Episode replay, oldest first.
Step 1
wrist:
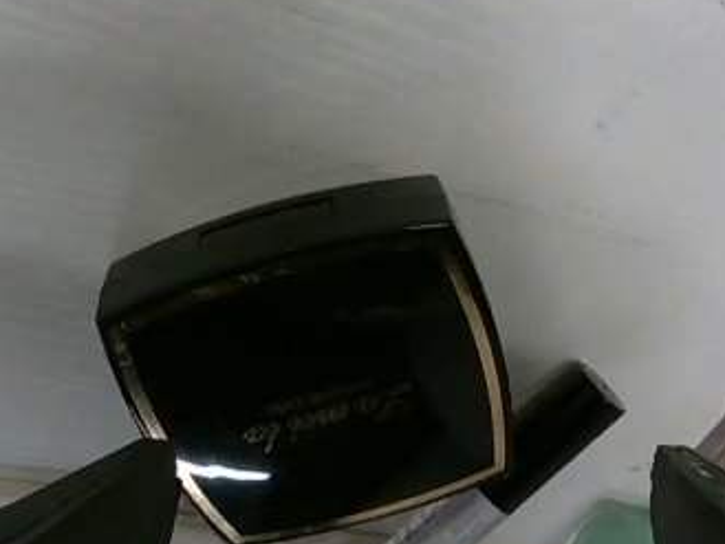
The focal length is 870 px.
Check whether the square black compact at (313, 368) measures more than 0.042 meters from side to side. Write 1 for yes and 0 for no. 1
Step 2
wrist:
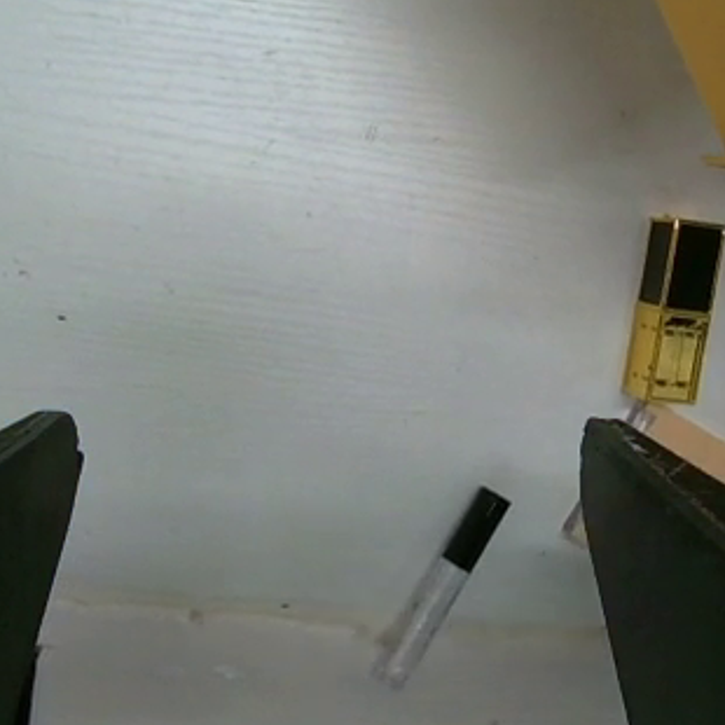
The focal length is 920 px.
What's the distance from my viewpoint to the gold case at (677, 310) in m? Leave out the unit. 0.366
